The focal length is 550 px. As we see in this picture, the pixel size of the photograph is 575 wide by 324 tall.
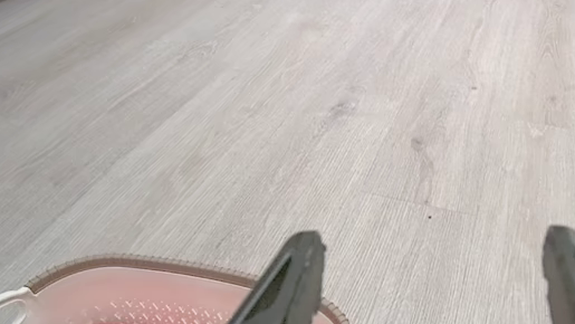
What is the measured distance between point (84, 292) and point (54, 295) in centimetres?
2.4

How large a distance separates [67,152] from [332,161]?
413 mm

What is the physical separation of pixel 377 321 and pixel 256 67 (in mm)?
678

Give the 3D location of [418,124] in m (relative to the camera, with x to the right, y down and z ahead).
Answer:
(0.239, -0.068, 1.007)

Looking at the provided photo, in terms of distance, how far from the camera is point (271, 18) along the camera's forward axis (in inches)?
55.39

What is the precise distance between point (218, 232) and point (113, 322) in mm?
241

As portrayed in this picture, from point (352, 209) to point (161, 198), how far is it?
0.908 feet

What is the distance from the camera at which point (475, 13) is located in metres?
1.44

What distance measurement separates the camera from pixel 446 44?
4.210 ft

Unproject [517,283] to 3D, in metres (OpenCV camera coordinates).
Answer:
(0.299, 0.163, 0.690)

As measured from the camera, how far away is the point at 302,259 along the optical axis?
10.7cm

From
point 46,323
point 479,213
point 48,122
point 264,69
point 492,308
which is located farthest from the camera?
point 264,69

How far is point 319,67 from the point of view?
47.01 inches

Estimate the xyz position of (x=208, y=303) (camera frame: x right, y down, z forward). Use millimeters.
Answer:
(-70, 133, 557)

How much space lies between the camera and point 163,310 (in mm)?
575

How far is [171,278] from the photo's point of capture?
0.56 metres

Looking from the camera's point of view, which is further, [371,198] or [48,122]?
[48,122]

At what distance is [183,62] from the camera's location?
4.030 feet

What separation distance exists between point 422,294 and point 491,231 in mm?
163

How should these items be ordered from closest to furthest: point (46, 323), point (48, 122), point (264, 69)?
point (46, 323)
point (48, 122)
point (264, 69)

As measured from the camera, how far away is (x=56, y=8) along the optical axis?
57.54 inches

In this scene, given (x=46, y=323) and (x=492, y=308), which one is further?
(x=492, y=308)
